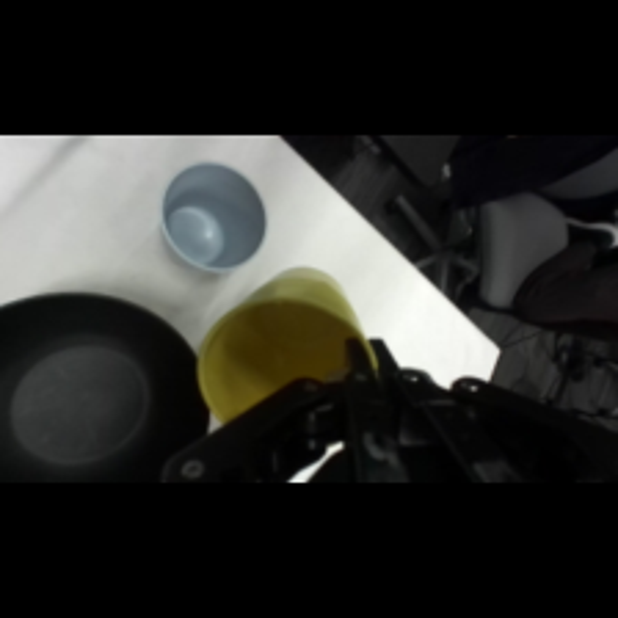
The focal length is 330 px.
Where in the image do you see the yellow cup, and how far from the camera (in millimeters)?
[277, 346], 205 millimeters

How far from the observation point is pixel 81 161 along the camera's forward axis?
0.877ft

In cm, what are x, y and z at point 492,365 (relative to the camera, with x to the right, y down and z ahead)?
(28.8, 8.3, 52.8)

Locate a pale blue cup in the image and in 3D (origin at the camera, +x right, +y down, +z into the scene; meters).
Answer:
(213, 219), at (-0.090, -0.088, 0.312)

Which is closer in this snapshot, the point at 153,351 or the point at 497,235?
the point at 153,351

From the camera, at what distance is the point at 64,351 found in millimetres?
257

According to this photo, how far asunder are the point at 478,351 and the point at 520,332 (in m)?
1.25

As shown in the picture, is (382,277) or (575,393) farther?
(575,393)

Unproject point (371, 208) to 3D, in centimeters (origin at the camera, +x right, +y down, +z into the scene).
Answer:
(21.3, -36.8, 116.8)

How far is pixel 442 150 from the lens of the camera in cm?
68.3

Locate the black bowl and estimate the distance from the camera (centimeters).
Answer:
[84,393], 26.3 centimeters

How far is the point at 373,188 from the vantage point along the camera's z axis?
46.17 inches

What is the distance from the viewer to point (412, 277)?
443mm

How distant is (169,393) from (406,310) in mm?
300

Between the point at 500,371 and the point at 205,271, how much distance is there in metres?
1.52

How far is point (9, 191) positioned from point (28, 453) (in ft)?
0.64

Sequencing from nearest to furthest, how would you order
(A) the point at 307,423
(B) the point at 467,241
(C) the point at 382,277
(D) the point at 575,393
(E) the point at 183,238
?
(A) the point at 307,423 < (E) the point at 183,238 < (C) the point at 382,277 < (B) the point at 467,241 < (D) the point at 575,393

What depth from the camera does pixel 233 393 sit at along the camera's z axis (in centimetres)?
16.1

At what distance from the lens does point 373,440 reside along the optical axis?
0.266 feet

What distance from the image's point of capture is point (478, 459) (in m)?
0.07
